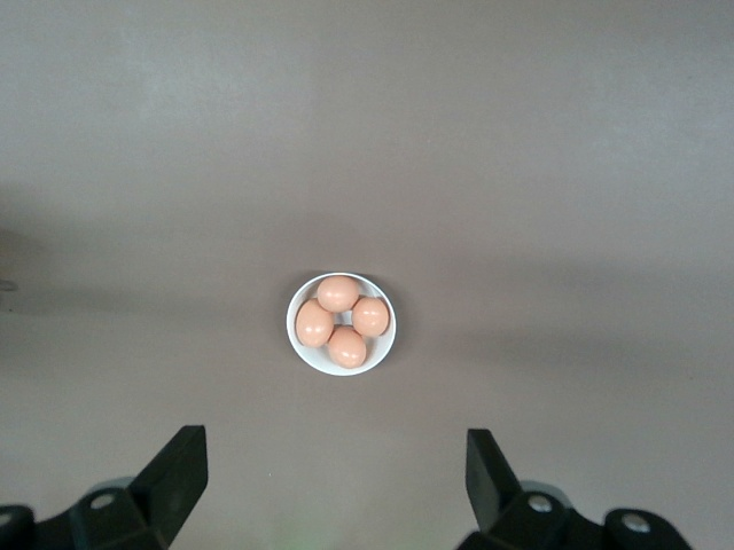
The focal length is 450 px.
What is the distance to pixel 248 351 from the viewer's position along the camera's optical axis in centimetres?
54.7

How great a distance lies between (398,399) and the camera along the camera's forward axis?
554 mm

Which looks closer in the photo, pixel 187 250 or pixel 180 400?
pixel 187 250

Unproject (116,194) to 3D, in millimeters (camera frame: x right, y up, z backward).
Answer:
(-291, 95, -505)

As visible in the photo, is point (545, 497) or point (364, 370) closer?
point (545, 497)

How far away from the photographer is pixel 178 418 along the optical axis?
0.578 meters

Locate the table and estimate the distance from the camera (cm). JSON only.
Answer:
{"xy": [336, 447], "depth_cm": 57.7}

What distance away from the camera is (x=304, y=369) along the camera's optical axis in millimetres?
550

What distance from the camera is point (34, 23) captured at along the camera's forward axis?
46.3 cm

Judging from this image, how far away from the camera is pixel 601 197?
0.479 m

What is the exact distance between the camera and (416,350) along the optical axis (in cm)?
53.5

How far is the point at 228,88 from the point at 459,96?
244 mm

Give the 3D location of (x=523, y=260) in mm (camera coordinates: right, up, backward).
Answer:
(174, 18, -501)

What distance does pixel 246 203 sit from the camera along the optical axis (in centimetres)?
50.0

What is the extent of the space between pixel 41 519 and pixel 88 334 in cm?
31.0

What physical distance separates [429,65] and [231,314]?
0.358 meters

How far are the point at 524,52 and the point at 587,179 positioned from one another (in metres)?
0.148

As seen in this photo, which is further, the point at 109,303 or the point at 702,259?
the point at 109,303
